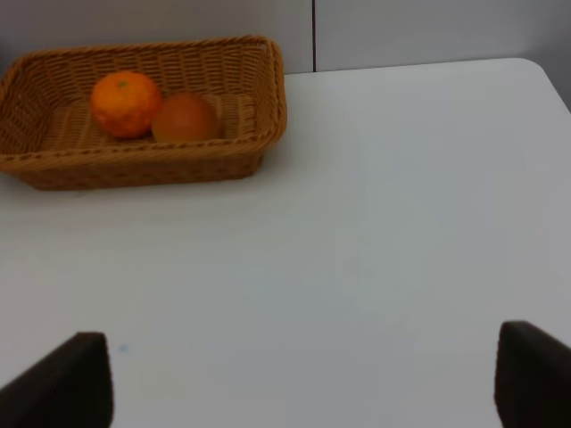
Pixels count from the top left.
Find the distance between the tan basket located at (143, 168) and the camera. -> Approximately 20.2 in.
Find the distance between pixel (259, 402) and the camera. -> Approximately 15.3 in.
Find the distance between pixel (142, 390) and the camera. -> Approximately 15.8 in.
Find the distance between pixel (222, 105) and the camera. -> Approximately 24.6 in.
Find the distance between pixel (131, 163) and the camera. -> Approximately 19.4 in.
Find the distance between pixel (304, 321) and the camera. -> Approximately 17.0 in.
